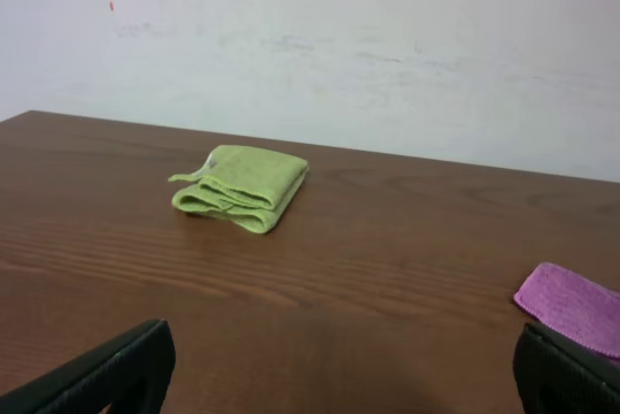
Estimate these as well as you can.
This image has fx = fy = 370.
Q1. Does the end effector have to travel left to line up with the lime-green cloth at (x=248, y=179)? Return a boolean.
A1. true

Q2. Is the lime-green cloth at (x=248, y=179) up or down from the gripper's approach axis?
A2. down

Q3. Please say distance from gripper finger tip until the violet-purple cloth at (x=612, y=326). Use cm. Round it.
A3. 36 centimeters

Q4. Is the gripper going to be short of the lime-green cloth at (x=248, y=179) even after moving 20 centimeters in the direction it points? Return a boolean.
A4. true

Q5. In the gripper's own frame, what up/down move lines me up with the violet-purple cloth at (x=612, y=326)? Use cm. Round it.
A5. down 17 centimeters

